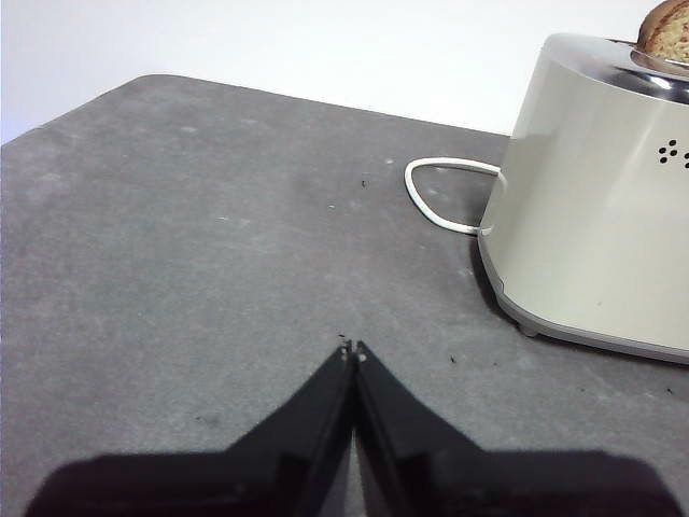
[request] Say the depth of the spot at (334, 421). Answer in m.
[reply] 0.096 m.
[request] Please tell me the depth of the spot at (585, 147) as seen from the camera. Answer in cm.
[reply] 27.4 cm.
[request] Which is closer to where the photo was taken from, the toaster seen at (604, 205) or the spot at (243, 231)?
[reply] The toaster seen at (604, 205).
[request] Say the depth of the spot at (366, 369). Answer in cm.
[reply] 11.1 cm.
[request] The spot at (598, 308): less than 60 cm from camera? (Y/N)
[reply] Y.
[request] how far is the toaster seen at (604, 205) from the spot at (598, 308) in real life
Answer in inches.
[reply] 2.8 in.
